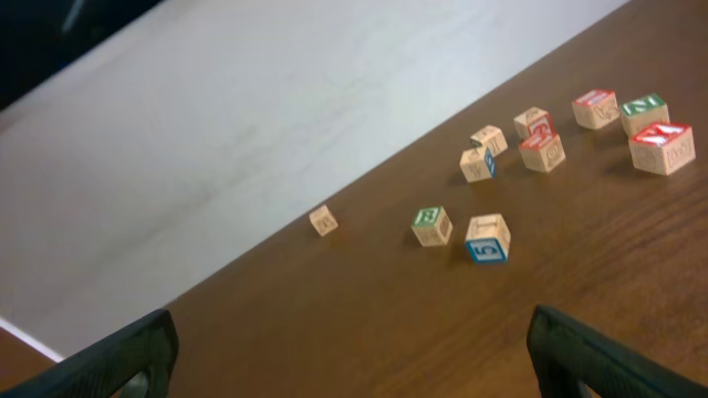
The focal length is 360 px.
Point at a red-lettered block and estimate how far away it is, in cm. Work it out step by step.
Location: (662, 148)
Endpoints: (662, 123), (662, 174)
Span in pixels = 174 - 123 = 51 px
Real span ~ 4.5 cm
Depth = focal length * real span / span in pixels = 360 * 4.5 / 51 = 31.8 cm
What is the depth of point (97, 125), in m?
0.527
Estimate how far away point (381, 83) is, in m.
0.595
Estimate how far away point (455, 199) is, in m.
0.442
